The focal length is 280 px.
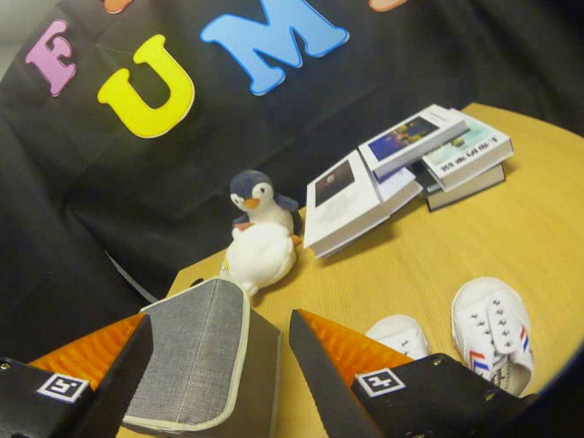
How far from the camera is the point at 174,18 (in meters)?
0.599

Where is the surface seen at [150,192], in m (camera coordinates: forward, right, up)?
(0.928, -0.511, 0.110)

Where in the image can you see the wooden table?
(478, 238)

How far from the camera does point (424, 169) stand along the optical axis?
53.9 cm

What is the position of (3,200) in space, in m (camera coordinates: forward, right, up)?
(0.633, -1.045, 0.067)

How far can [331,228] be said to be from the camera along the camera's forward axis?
51.4 centimetres

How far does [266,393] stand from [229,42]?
934 millimetres

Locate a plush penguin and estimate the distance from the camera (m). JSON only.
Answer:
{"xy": [269, 212], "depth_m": 0.675}

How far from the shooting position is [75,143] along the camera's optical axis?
2.648 ft

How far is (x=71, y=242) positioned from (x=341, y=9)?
137.5 centimetres

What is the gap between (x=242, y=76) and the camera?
71.9 centimetres

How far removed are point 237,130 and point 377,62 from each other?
499 mm

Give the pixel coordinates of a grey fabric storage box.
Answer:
(202, 359)

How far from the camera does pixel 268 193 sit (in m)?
0.657

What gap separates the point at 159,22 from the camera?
23.71 inches

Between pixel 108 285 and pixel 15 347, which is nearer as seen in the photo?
pixel 15 347

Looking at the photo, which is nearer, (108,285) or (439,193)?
(439,193)

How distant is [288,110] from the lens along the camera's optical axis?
78.0 centimetres

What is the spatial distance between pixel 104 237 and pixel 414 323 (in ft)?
3.947

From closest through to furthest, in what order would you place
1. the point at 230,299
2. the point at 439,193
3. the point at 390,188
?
the point at 230,299, the point at 439,193, the point at 390,188
